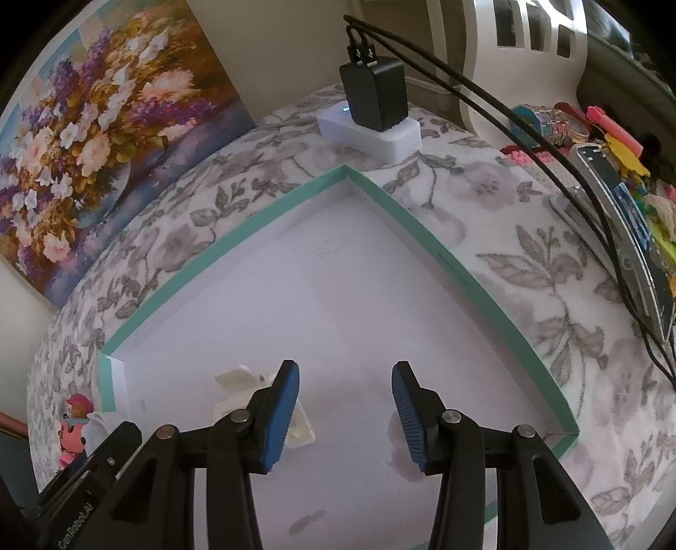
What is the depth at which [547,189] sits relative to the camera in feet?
0.556

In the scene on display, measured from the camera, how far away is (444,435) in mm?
69

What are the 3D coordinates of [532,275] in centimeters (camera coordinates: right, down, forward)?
(12.9, -1.5, 14.3)

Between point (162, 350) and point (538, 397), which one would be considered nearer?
point (538, 397)

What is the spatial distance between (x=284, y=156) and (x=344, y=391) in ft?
0.836

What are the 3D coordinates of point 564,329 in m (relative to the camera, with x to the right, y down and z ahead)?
(0.143, 0.020, 0.122)

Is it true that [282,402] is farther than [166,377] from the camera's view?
No

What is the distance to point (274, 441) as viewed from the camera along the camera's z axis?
71 mm

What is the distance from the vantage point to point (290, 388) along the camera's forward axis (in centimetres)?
9.8

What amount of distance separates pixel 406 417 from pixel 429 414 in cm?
1.6

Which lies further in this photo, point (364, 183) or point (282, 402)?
point (364, 183)

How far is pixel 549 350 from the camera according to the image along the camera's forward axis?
0.120 m

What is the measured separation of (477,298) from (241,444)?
0.127 metres

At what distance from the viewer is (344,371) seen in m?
0.145

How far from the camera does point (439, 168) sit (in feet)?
0.663

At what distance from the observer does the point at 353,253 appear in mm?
177

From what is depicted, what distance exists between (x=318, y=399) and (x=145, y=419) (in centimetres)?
16.6

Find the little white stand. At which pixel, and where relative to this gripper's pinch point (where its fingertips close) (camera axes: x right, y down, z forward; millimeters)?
(301, 429), offset (-24, 36, 1)
